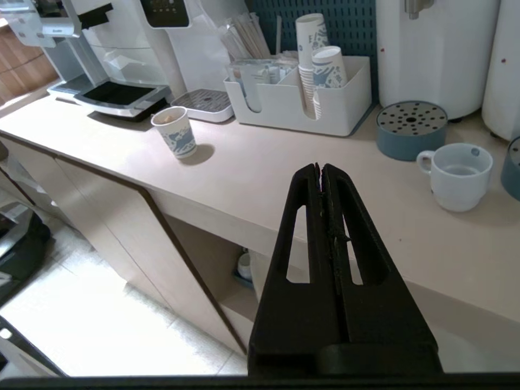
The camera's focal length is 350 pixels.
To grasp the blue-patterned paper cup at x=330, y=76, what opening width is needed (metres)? About 0.056 m.
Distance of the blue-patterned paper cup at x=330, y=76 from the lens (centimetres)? About 63.4 cm.
